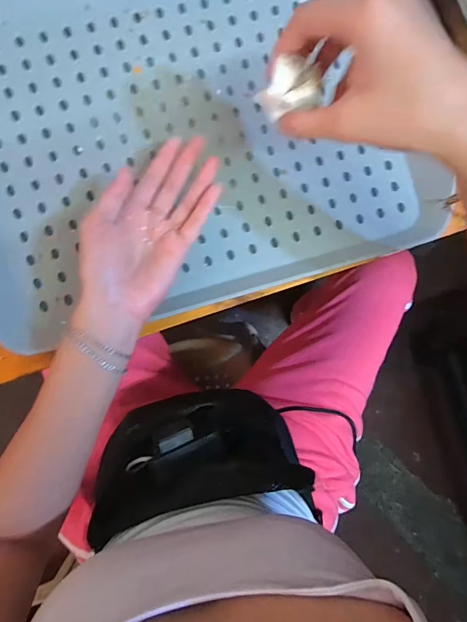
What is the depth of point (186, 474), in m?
0.372
